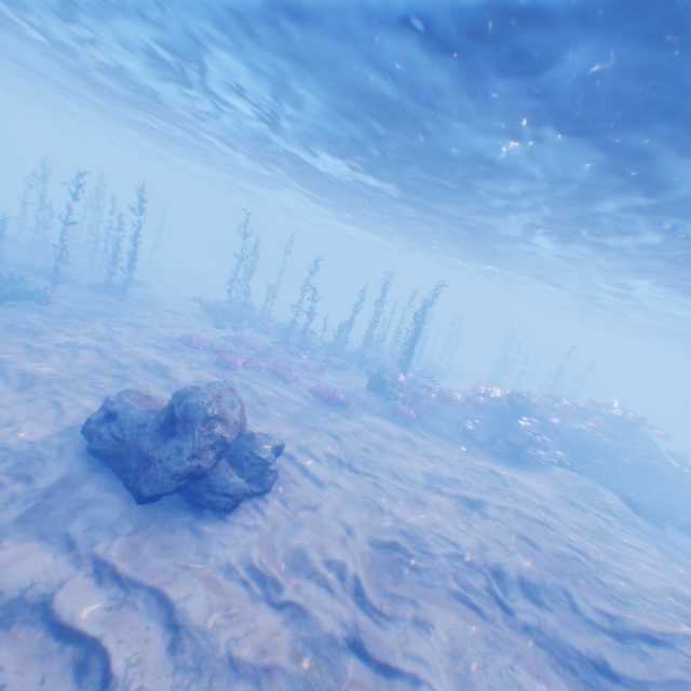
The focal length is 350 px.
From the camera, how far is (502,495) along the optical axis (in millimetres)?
12898

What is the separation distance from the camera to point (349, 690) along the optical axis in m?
5.73

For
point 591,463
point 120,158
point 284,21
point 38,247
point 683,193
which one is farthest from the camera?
point 120,158

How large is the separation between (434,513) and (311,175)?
78.1 feet

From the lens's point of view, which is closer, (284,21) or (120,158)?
(284,21)

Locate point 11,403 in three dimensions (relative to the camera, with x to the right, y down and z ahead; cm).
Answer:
(-960, 166, 993)

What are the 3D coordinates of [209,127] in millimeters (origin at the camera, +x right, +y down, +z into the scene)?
(-9020, -14483, 23000)

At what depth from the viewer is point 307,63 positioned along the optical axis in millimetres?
11469

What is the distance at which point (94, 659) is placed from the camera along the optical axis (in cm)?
520

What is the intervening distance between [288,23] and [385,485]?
14.8 m

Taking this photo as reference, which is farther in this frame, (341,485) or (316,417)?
(316,417)

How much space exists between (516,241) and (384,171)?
10.6 m

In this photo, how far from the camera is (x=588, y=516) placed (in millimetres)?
14148

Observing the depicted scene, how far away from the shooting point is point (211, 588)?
674 centimetres

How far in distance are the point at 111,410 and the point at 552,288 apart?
129 ft

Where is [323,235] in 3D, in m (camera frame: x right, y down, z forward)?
(-4.44, -21.99, 69.31)

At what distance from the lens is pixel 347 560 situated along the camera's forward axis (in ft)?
27.6

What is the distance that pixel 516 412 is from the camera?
21.7m

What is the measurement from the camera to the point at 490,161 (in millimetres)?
13586

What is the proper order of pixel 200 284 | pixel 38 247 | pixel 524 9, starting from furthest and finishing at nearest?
pixel 200 284 → pixel 38 247 → pixel 524 9

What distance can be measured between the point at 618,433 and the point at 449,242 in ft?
64.3

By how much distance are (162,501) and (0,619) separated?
3307 millimetres

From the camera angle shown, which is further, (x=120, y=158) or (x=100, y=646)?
(x=120, y=158)
